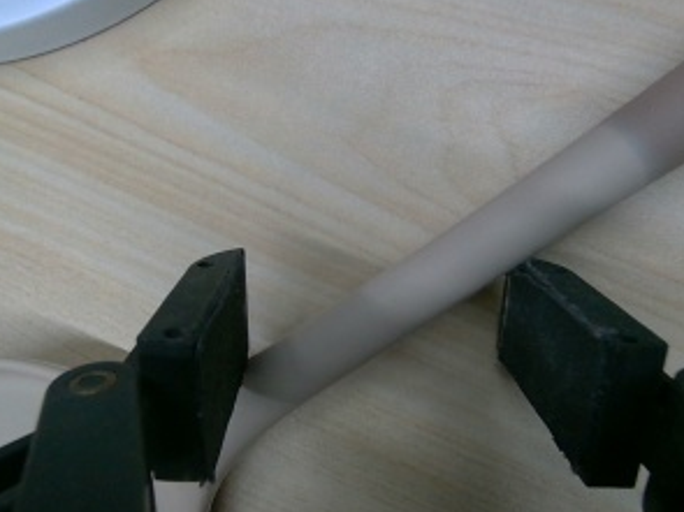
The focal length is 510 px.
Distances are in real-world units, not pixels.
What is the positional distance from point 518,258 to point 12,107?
0.127 meters

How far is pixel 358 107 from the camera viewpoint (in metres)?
0.115

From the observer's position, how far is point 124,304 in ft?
0.394

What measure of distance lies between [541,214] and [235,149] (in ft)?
0.228

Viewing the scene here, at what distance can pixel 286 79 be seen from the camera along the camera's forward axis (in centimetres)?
11.8

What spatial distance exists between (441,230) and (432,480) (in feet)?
0.179

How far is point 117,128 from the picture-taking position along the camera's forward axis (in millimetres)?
122

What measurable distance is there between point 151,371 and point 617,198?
0.300 feet

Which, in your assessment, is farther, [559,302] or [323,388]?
[323,388]

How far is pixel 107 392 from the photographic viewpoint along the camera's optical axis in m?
0.061

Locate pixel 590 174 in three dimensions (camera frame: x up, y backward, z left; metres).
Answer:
(0.016, -0.099, -0.048)

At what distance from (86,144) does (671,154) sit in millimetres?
130

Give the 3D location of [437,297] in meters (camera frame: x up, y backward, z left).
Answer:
(-0.008, -0.097, -0.018)

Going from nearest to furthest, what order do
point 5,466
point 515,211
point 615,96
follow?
point 5,466 < point 515,211 < point 615,96

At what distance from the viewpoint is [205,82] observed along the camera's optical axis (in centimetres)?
12.0

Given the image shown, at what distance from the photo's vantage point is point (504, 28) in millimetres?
112

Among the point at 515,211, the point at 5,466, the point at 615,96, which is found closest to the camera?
the point at 5,466

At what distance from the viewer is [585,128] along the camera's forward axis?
0.109m

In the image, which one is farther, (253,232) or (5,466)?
(253,232)

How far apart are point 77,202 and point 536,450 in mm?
121

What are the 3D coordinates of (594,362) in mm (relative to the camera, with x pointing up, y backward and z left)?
(-14, -66, -33)

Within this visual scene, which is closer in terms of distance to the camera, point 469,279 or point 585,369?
point 585,369

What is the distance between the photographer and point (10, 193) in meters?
0.125
